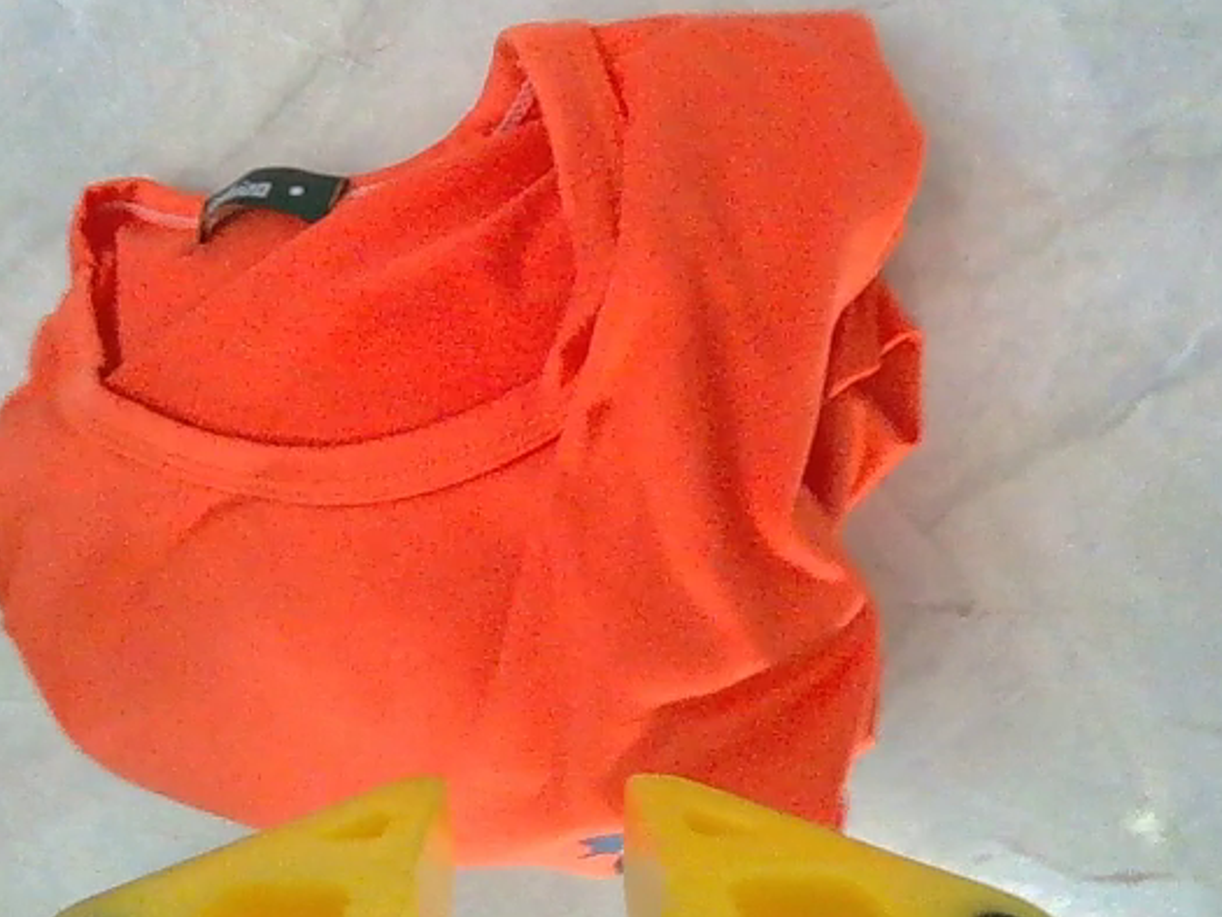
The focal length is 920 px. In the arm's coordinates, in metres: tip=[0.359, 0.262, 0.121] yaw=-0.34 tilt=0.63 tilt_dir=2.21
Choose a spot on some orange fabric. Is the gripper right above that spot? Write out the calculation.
Orange fabric: at (462, 480)
Going straight down, the gripper lands at: (718, 669)
Error right in the picture ≈ -0.057 m
Error up in the picture ≈ 0.024 m
Picture right, in the arm's axes = (cos(yaw), sin(yaw)) = (cos(-0.34), sin(-0.34)) = (0.943, -0.333)
Picture up, in the arm's axes = (-sin(yaw), cos(yaw)) = (0.333, 0.943)
Move = error right × picture right + error up × picture up = -0.057 × (0.943, -0.333) + 0.024 × (0.333, 0.943) = (-0.046, 0.042) m
New position = tip + move = (0.359, 0.262) + (-0.046, 0.042) = (0.313, 0.304) m
Distance to move = √((-0.046)² + 0.042²) = 0.062 m
Lined up (within 0.02 m)? 0.062 ≥ 0.02, so no
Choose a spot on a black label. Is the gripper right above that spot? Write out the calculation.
Black label: at (301, 194)
Going straight down, the gripper lands at: (718, 669)
Error right in the picture ≈ -0.114 m
Error up in the picture ≈ 0.087 m
Picture right, in the arm's axes = (cos(yaw), sin(yaw)) = (cos(-0.34), sin(-0.34)) = (0.943, -0.333)
Picture up, in the arm's axes = (-sin(yaw), cos(yaw)) = (0.333, 0.943)
Move = error right × picture right + error up × picture up = -0.114 × (0.943, -0.333) + 0.087 × (0.333, 0.943) = (-0.079, 0.120) m
New position = tip + move = (0.359, 0.262) + (-0.079, 0.120) = (0.280, 0.382) m
Distance to move = √((-0.079)² + 0.120²) = 0.144 m
Lined up (within 0.02 m)? 0.144 ≥ 0.02, so no
